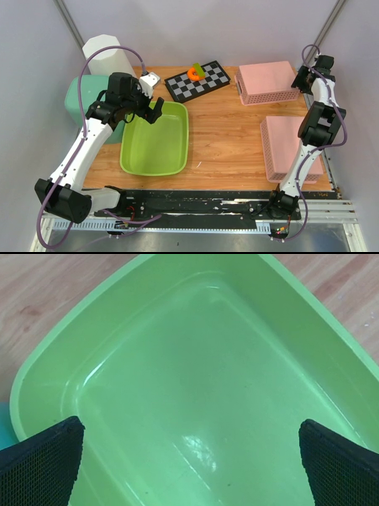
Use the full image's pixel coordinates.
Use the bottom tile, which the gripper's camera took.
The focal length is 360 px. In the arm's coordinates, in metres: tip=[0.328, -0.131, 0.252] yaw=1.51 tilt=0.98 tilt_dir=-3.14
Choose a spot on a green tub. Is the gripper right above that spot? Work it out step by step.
Green tub: at (207, 341)
Going straight down, the gripper lands at: (215, 420)
Error right in the picture ≈ -0.009 m
Error up in the picture ≈ 0.083 m
Picture right, in the arm's axes = (cos(yaw), sin(yaw)) = (cos(1.51), sin(1.51)) = (0.061, 0.998)
Picture up, in the arm's axes = (-sin(yaw), cos(yaw)) = (-0.998, 0.061)
Move = error right · picture right + error up · picture up = -0.009 · (0.061, 0.998) + 0.083 · (-0.998, 0.061) = (-0.083, -0.004) m
New position = tip + move = (0.328, -0.131) + (-0.083, -0.004) = (0.245, -0.135) m
Distance to move = √((-0.083)² + (-0.004)²) = 0.083 m
Lined up (within 0.02 m)? 0.083 ≥ 0.02, so no
